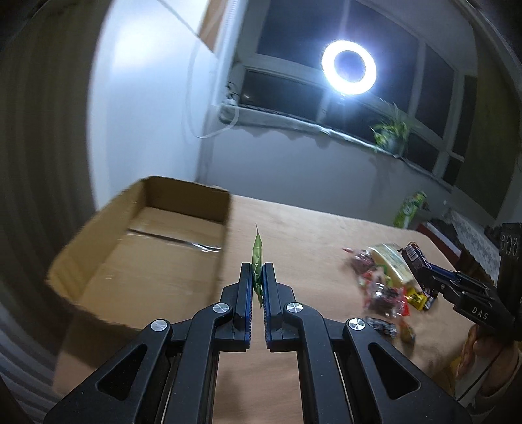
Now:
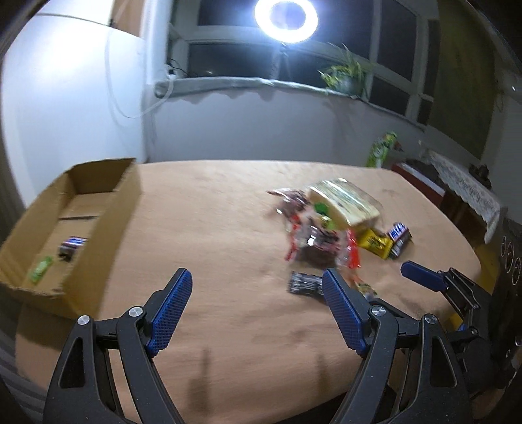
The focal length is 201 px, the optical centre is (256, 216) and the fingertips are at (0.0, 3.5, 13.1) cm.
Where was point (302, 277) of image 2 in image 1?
[373, 320]
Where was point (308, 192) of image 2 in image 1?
[370, 252]
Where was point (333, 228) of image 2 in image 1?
[392, 285]
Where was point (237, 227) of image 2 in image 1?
[321, 277]
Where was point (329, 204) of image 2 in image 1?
[387, 265]
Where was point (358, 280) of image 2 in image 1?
[408, 325]
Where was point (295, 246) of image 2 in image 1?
[369, 298]
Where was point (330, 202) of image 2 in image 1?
[387, 263]
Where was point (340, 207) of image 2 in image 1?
[395, 268]
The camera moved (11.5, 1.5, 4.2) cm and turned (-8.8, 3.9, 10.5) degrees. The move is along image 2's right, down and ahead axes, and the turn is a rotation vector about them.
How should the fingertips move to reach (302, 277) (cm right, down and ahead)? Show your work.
In image 1: (373, 320)
Lens distortion: too large to triangulate
Depth by eye ≈ 19.7 cm
Right of the camera ≈ 4.7 cm
Down from the camera ≈ 6.2 cm
Offset = (right, down, depth) − fingertips = (4.7, 6.2, 19.7) − (0.0, 3.5, 13.1) = (4.7, 2.7, 6.6) cm
Between the fingers? no
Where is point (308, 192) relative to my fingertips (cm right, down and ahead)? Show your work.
In image 1: (370, 252)
Lens distortion: too large to triangulate
Depth by eye ≈ 32.4 cm
Right of the camera ≈ 8.6 cm
Down from the camera ≈ -4.0 cm
Offset = (right, down, depth) − fingertips = (8.6, -4.0, 32.4) − (0.0, 3.5, 13.1) = (8.6, -7.5, 19.3) cm
Between the fingers? no
